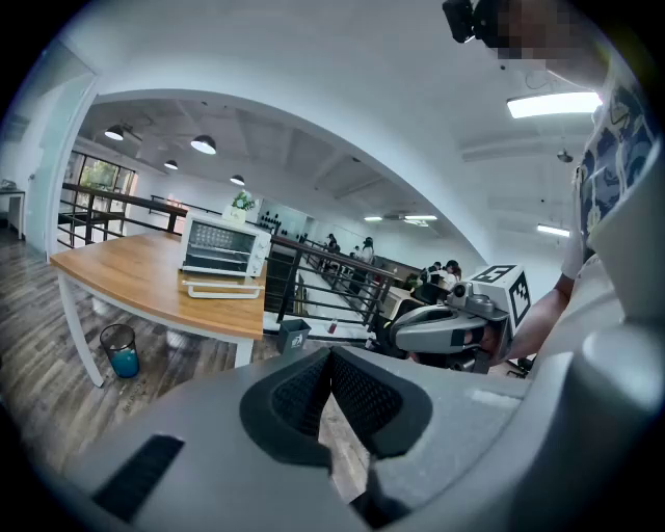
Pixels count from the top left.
Give me the depth of the spot at x=202, y=277. Answer in a sentence.
Answer: The camera is separated from the spot at x=202, y=277 by 60.9 centimetres.
I want to know how far the spot at x=319, y=365 is from the camera. Answer in a sentence.
Answer: The range from the camera to the spot at x=319, y=365 is 8.2 centimetres.
Between the spot at x=202, y=277 and the spot at x=319, y=365, what's the distance? Answer in a sentence.
Answer: The Euclidean distance from the spot at x=202, y=277 to the spot at x=319, y=365 measures 79.3 centimetres.
